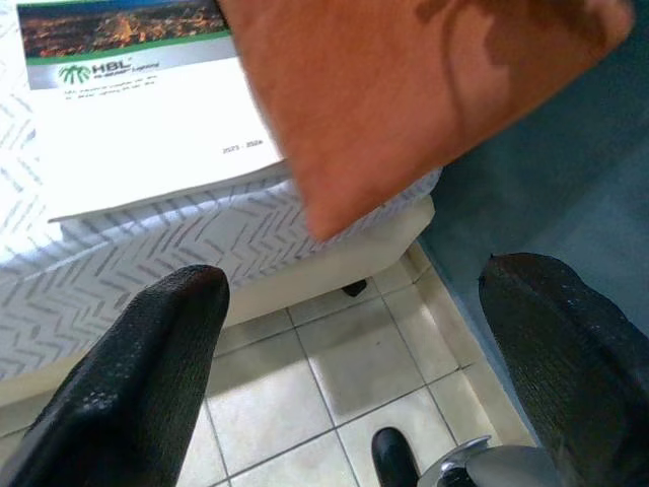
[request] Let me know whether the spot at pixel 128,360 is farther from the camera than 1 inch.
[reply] yep
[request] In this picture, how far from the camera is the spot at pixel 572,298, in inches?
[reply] around 2.8 inches
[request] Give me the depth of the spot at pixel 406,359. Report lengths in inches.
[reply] around 30.8 inches
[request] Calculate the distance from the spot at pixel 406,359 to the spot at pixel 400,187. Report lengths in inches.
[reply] around 21.9 inches
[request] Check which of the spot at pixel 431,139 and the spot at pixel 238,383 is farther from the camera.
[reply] the spot at pixel 238,383
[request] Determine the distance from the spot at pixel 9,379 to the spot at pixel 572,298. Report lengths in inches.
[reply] around 23.4 inches
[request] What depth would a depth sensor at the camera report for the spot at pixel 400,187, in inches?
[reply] around 11.8 inches
